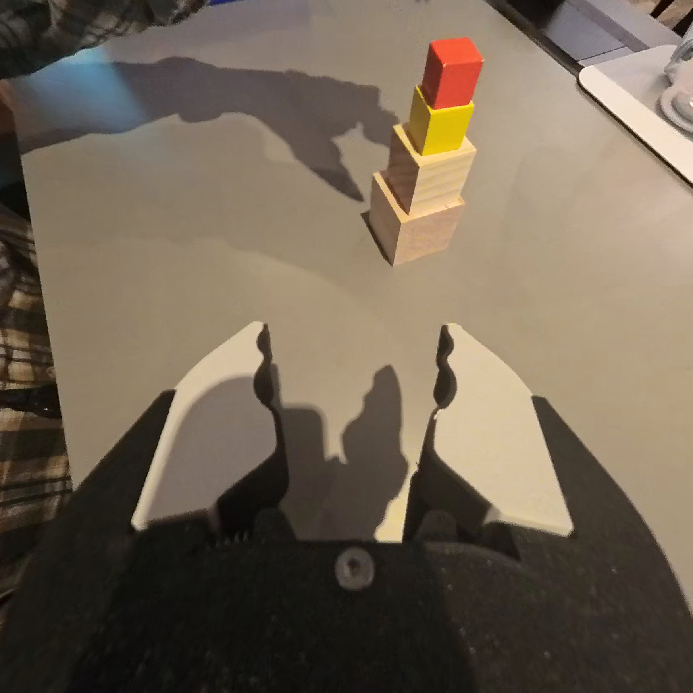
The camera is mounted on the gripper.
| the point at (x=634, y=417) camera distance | 22 centimeters |
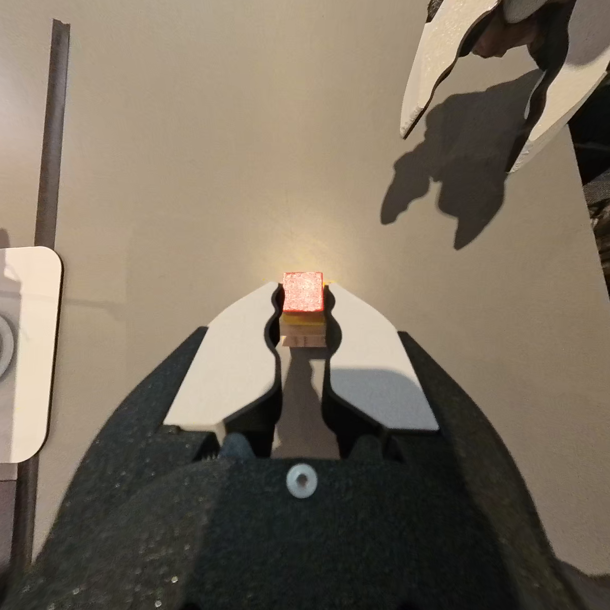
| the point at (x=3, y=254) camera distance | 29 centimeters |
